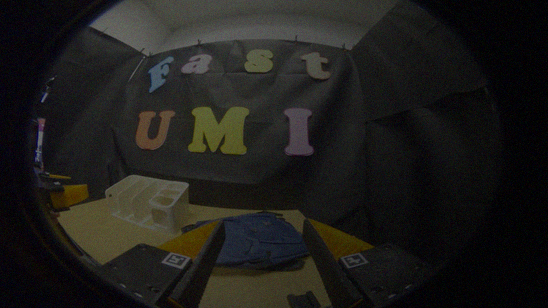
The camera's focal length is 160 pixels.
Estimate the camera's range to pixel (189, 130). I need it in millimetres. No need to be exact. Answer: 863
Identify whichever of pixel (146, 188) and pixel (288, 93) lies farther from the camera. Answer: pixel (288, 93)
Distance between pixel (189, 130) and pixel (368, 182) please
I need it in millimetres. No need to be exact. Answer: 1065
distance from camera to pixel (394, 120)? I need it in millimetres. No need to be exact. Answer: 612
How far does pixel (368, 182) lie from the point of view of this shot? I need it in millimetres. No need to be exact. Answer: 759
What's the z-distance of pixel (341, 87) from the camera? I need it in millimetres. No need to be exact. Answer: 878
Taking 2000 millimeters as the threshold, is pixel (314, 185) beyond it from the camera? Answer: No
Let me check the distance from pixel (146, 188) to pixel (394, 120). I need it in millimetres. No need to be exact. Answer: 1186
